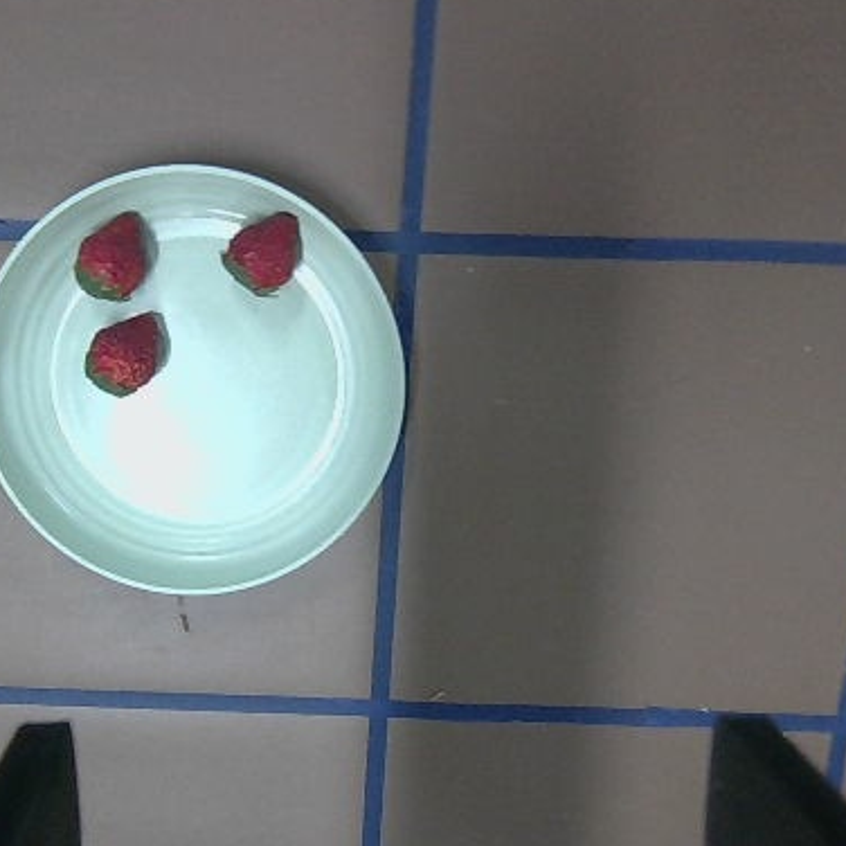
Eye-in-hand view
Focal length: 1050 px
From the jaws, how far left or right is the plate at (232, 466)? Reply in plain English. My estimate is 58 mm left.
remaining fingertip advance to the plate? Reply in plain English. Still 342 mm.
